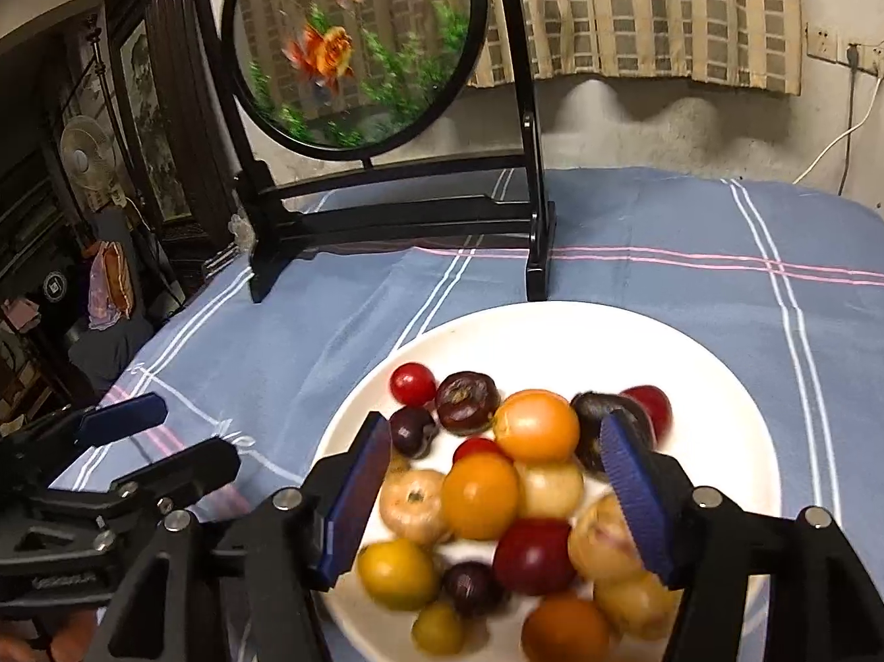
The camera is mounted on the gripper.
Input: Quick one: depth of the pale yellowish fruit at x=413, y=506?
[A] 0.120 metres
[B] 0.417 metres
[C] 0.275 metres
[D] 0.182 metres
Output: D
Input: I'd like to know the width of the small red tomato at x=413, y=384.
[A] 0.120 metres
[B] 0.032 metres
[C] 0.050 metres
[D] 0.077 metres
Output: B
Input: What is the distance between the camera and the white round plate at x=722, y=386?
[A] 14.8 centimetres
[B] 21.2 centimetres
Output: B
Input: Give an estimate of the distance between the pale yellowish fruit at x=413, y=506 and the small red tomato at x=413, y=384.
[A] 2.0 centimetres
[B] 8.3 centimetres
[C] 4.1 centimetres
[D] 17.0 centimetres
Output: B
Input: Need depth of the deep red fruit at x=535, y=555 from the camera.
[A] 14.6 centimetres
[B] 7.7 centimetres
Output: A
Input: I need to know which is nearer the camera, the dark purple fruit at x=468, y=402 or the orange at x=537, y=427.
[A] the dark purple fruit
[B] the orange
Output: B
